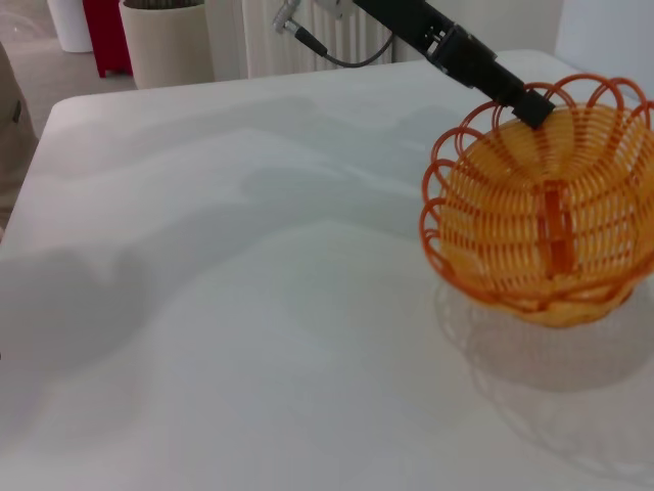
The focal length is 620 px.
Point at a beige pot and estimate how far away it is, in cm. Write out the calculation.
Pixel: (169, 39)
Edges: (127, 46), (207, 35)
Size in pixels = √((207 - 127)² + (46 - 35)²) = 81 px
True size ≈ 24.7 cm
Distance from the camera = focal length · true size / size in pixels = 620 · 24.7 / 81 = 189.1 cm
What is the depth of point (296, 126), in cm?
59.9
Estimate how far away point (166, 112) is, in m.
0.641
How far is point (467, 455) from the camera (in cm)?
27.1
